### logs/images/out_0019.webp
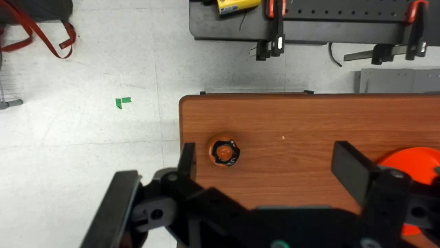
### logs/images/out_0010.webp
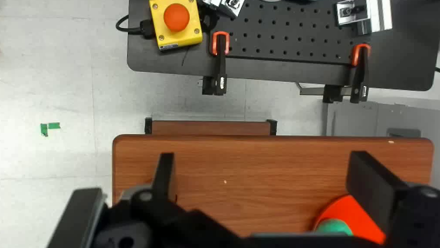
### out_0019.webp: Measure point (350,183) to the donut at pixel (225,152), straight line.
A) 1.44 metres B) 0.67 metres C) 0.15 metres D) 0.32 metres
D

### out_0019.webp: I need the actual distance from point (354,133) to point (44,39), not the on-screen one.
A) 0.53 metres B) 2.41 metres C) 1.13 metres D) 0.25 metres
C

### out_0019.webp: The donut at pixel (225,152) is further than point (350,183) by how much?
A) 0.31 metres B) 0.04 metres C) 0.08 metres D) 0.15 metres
A

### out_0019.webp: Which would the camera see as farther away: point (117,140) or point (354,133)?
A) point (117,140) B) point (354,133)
A

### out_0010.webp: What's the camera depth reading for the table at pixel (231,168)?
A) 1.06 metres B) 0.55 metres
B

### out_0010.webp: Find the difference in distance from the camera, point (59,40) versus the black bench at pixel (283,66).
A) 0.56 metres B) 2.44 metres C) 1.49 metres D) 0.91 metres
A

